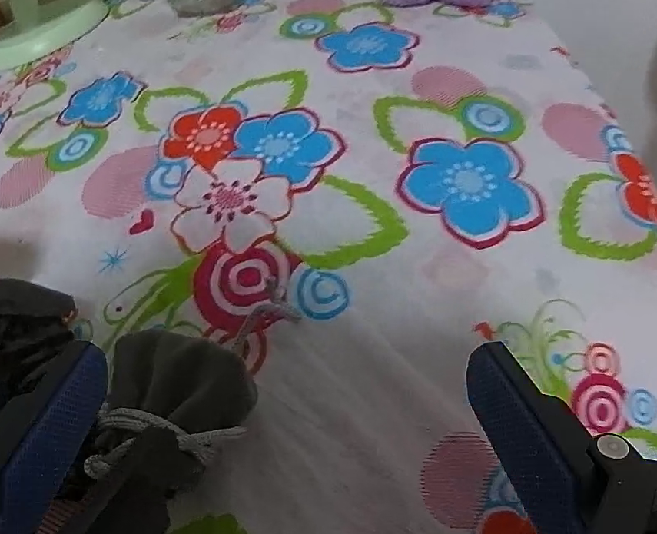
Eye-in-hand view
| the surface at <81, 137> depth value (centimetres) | 30 |
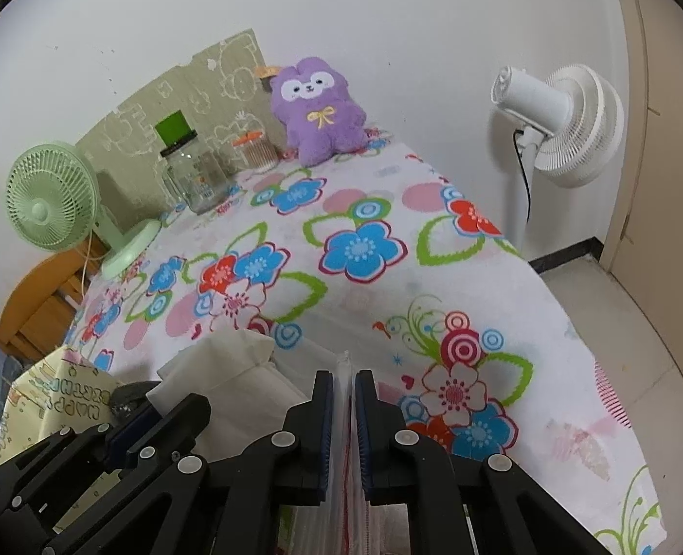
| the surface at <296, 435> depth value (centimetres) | 8 |
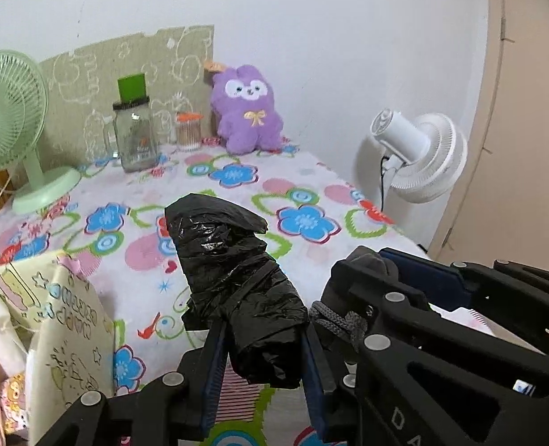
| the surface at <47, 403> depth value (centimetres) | 7 |
